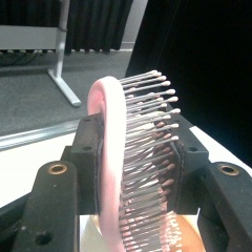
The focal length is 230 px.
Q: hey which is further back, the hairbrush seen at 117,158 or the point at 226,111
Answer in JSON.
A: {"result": "point at 226,111"}
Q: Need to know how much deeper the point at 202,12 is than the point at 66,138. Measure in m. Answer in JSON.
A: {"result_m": 0.78}
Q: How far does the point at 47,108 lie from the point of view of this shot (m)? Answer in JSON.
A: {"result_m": 1.45}
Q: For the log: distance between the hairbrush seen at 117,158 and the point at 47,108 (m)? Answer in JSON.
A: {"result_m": 1.47}
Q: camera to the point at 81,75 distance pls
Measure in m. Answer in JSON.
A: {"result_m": 1.93}
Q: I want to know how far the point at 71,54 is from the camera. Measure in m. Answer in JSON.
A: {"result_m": 2.21}
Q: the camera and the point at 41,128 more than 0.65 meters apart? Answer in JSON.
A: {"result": true}
